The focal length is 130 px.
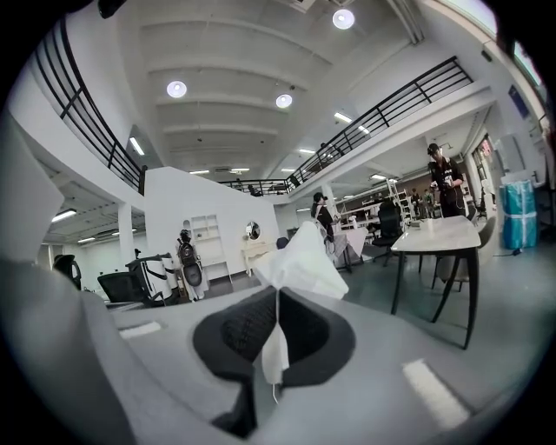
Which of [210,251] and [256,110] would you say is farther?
[256,110]

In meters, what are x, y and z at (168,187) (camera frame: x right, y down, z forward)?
(-3.245, -1.042, 3.095)

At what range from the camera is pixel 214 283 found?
323.2 centimetres

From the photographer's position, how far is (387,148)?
7.958 feet

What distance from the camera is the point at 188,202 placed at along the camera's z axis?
10.795 feet

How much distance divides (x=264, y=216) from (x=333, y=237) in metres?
2.706

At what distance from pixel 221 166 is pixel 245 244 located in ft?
21.513

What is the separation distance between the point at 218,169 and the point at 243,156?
6.423 feet

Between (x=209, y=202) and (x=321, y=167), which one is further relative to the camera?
(x=321, y=167)

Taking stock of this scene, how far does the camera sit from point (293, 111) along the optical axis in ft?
16.513

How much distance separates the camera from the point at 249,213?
4.163 meters

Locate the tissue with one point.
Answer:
(300, 262)

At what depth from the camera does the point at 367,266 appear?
2.214m

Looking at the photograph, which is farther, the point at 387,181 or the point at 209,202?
the point at 209,202

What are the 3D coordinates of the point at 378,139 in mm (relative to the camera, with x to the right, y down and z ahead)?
(2426, -2070, 2485)

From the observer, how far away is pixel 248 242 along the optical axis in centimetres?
392.7

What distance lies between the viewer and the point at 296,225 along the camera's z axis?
26.929 ft

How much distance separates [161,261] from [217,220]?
1854 mm
